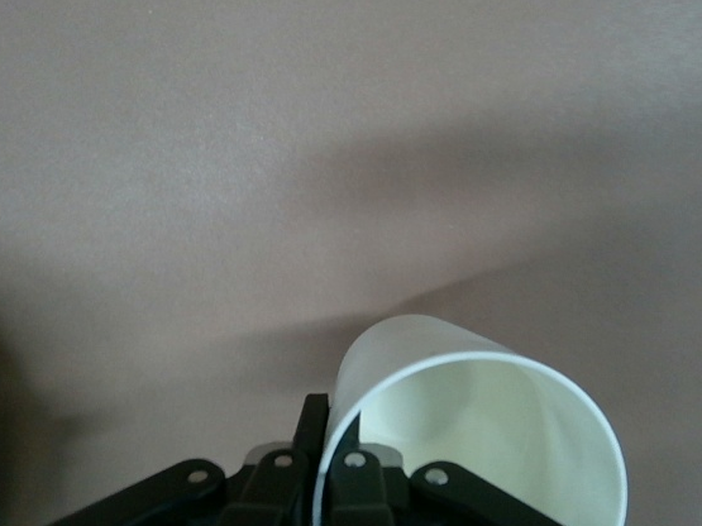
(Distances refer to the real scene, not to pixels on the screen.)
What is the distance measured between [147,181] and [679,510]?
30.0 centimetres

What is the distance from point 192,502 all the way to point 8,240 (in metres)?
0.177

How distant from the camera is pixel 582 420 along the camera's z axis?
0.477 feet

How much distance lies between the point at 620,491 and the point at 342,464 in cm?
7.9

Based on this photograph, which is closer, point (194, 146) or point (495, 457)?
point (495, 457)

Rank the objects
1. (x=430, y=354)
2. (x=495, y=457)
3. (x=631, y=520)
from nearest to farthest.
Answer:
(x=430, y=354) → (x=495, y=457) → (x=631, y=520)

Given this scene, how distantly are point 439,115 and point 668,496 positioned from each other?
21.8cm

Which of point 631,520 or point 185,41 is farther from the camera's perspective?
point 631,520

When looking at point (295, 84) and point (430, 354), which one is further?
point (295, 84)

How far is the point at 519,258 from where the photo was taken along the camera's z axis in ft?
0.716

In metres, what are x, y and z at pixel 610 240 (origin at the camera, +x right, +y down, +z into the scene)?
(0.116, -0.010, 0.216)

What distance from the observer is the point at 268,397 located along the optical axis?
9.19 inches

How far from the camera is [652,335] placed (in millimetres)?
224

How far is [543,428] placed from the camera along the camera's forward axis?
17.2 cm

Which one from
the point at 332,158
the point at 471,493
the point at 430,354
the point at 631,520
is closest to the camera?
the point at 471,493

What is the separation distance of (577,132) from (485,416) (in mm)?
127

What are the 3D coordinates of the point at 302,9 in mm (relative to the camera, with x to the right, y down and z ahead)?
(-20, -105, 200)

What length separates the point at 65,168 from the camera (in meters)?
0.215

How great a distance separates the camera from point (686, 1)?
196 mm

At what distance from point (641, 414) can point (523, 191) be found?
124 millimetres

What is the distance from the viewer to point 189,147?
212 mm

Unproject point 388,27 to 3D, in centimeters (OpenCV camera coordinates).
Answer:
(1.6, -9.8, 20.1)

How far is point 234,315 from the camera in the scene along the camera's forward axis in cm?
22.6
